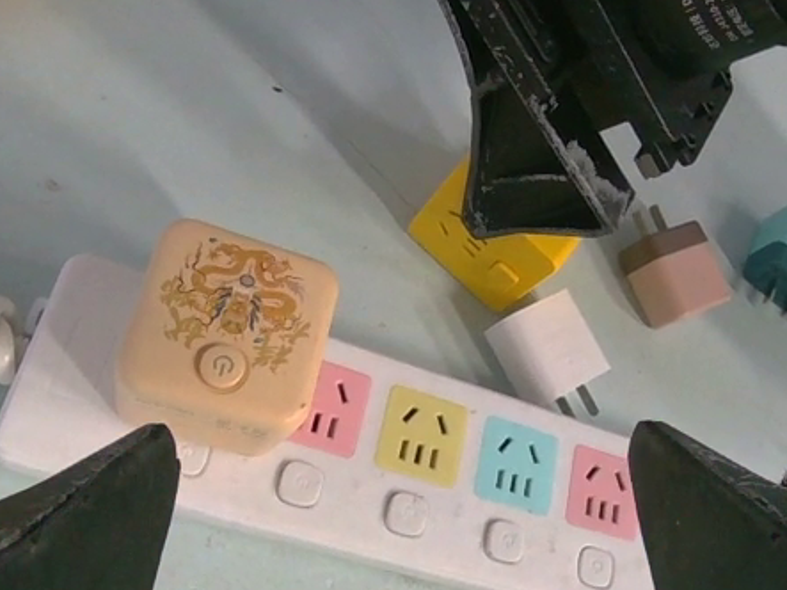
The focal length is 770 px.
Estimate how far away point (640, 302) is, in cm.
39.0
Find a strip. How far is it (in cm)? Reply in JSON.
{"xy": [439, 454], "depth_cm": 29.9}
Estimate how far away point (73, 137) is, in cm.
31.5
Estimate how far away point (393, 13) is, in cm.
39.4
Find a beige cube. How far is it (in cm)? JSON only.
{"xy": [226, 338], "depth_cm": 22.2}
